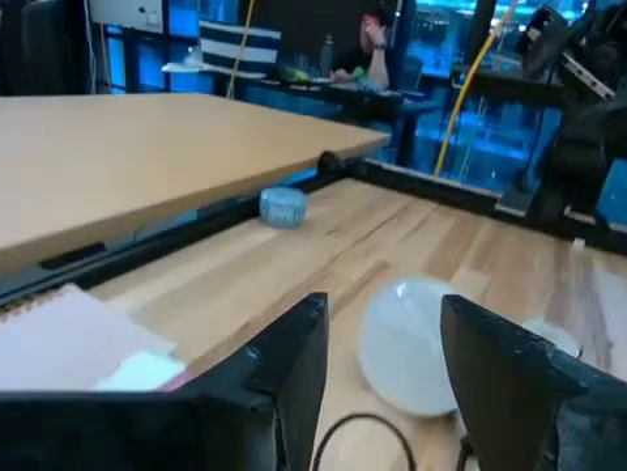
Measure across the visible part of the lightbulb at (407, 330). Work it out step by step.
Actual span ≈ 10.1 cm
Opposite edges: (405, 412), (409, 277)
Span in pixels = √((409 - 405)² + (412 - 277)²) = 135 px
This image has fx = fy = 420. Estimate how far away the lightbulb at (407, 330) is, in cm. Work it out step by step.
Depth = focal length · actual span / span in pixels = 420 · 10.1 / 135 = 31.4 cm
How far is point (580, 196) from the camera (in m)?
0.670
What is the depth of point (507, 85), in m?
0.905
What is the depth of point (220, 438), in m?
0.038
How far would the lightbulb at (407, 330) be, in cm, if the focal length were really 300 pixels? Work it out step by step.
Depth = focal length · actual span / span in pixels = 300 · 10.1 / 135 = 22.4 cm
